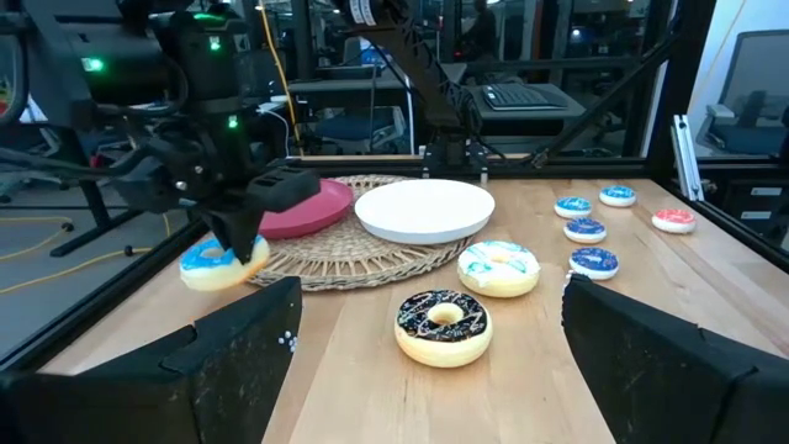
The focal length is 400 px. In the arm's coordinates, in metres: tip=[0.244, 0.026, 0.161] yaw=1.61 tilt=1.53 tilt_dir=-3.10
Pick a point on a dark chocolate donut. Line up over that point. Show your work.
Dark chocolate donut: pixel (414, 322)
Spot straight below the gripper: below the image
Gap right in the image ≈ 0.000 m
Gap up in the image ≈ 0.181 m
Image right, in the arm's axes = (cos(yaw), sin(yaw)) = (cos(1.61), sin(1.61)) = (-0.039, 0.999)
Image up, in the arm's axes = (-sin(yaw), cos(yaw)) = (-0.999, -0.039)
Move = gap right × image right + gap up × image up = 0.000 × (-0.039, 0.999) + 0.181 × (-0.999, -0.039) = (-0.181, -0.007) m
New position = tip + move = (0.244, 0.026) + (-0.181, -0.007) = (0.063, 0.019) m
Length of the move = √((-0.181)² + (-0.007)²) = 0.181 m
Lined up before moving (within 0.02 m)? 0.181 ≥ 0.02, so no
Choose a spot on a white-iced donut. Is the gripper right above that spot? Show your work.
White-iced donut: pixel (497, 264)
Spot straight below the gripper: below the image
Gap right in the image ≈ 0.088 m
Gap up in the image ≈ 0.270 m
Image right, in the arm's axes = (cos(yaw), sin(yaw)) = (cos(1.61), sin(1.61)) = (-0.039, 0.999)
Image up, in the arm's axes = (-sin(yaw), cos(yaw)) = (-0.999, -0.039)
Move = gap right × image right + gap up × image up = 0.088 × (-0.039, 0.999) + 0.270 × (-0.999, -0.039) = (-0.273, 0.077) m
New position = tip + move = (0.244, 0.026) + (-0.273, 0.077) = (-0.029, 0.103) m
Length of the move = √((-0.273)² + 0.077²) = 0.284 m
Lined up (within 0.02 m)? 0.284 ≥ 0.02, so no
